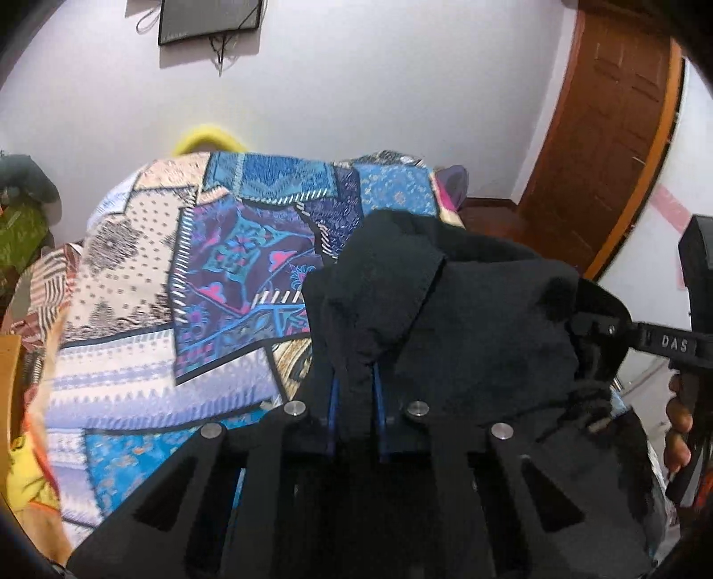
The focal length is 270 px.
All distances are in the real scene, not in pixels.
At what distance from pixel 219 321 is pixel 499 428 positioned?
0.243m

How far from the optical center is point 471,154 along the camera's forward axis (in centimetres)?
145.7

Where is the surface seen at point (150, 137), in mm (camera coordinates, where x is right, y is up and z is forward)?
(-865, 624, 763)

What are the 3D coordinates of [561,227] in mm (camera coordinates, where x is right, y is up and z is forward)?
(1426, 420, 1491)

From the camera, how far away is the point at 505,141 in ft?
4.752

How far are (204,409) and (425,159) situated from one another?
154.1 cm

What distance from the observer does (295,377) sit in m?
0.187

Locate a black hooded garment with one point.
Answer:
[468, 321]

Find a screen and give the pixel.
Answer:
(209, 17)

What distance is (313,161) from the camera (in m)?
0.490

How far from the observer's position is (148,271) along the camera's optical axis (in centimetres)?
26.3

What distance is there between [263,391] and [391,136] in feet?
4.446

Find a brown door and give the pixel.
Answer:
[601,147]

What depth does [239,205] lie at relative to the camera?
33.5 centimetres

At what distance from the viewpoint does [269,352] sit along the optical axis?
19.8 centimetres

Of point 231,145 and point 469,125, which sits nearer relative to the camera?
point 231,145

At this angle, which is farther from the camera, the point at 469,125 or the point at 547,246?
the point at 547,246

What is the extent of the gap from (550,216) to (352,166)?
1772 mm

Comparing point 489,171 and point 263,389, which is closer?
point 263,389

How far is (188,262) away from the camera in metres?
0.286
